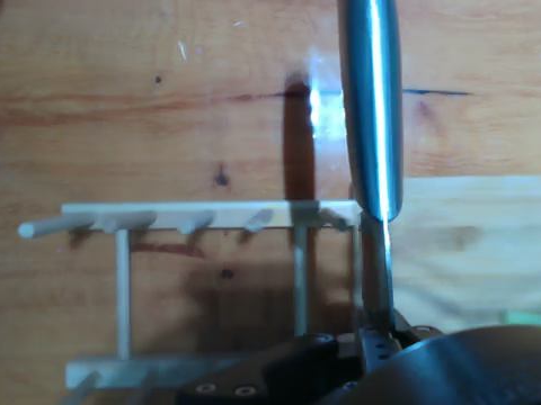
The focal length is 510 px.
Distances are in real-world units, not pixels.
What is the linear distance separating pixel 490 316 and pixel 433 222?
0.272 feet

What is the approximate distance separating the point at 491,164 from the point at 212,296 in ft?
0.78

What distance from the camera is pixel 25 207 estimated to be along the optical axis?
393 millimetres

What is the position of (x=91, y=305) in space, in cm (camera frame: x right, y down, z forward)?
(-13.5, 7.8, 39.4)

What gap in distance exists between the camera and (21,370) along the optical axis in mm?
398

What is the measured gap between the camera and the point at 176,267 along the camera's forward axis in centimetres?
39.2

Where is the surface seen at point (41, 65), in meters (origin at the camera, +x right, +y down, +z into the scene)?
(-0.169, -0.101, 0.387)

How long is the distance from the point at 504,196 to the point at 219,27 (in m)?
0.24

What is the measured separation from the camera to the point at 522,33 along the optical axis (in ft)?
1.24

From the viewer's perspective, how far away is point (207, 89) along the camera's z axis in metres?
0.39

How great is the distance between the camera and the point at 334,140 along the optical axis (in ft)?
1.26

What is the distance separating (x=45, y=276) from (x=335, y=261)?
22.0 cm

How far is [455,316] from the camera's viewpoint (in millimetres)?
372

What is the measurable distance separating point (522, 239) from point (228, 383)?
1.059 feet

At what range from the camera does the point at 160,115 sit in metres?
0.39

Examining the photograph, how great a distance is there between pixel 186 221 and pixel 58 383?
160mm

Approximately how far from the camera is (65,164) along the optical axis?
0.39 metres

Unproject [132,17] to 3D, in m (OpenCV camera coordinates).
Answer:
(-0.102, -0.137, 0.384)
